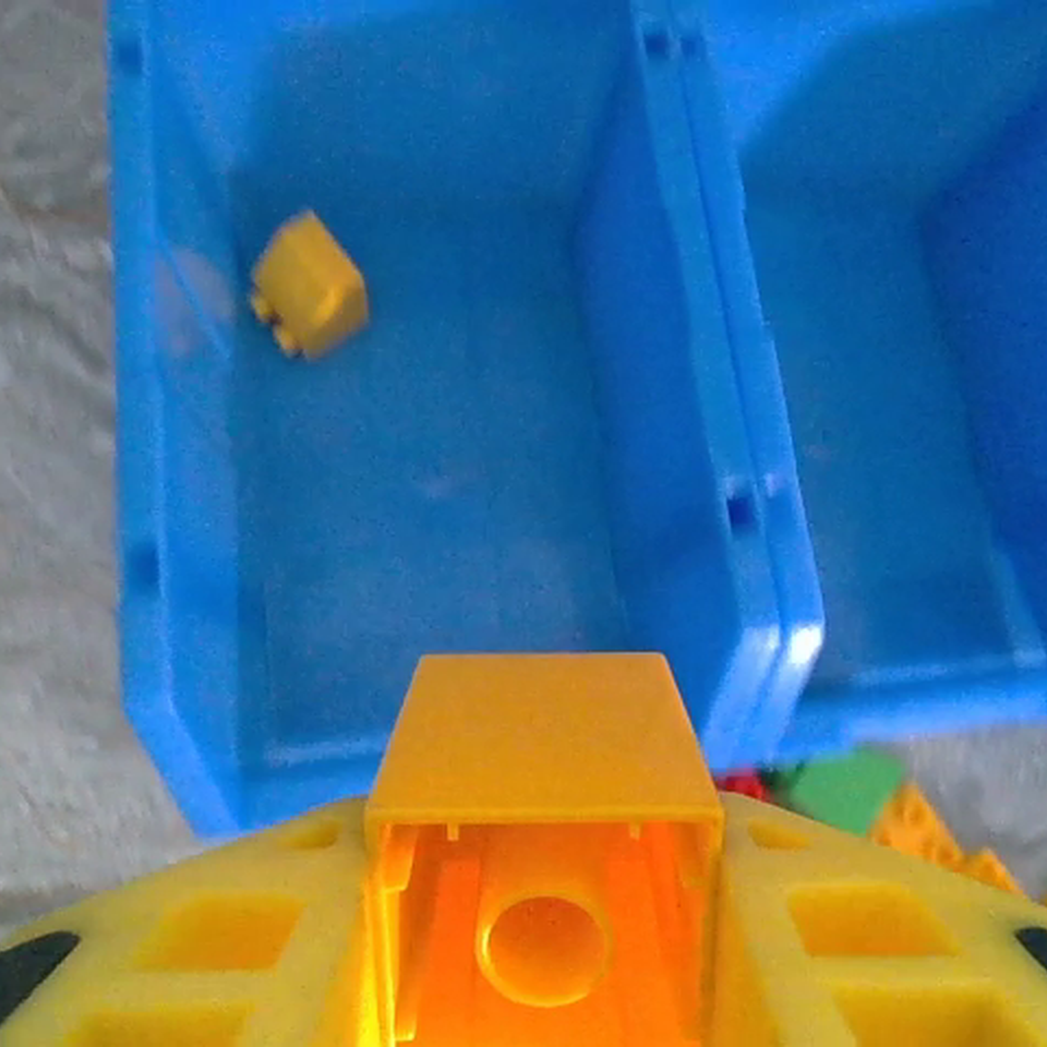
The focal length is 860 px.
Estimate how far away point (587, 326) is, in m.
0.33
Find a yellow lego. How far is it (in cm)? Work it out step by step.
Pixel: (310, 293)
Opposite edges: (270, 244), (344, 339)
Apparent size = √((344 − 270)² + (339 − 244)²) = 120 px
Real size ≈ 4.1 cm
Distance from the camera = focal length × real size / apparent size = 860 × 4.1 / 120 = 29.4 cm
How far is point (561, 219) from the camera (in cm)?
33.8
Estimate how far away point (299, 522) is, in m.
0.30
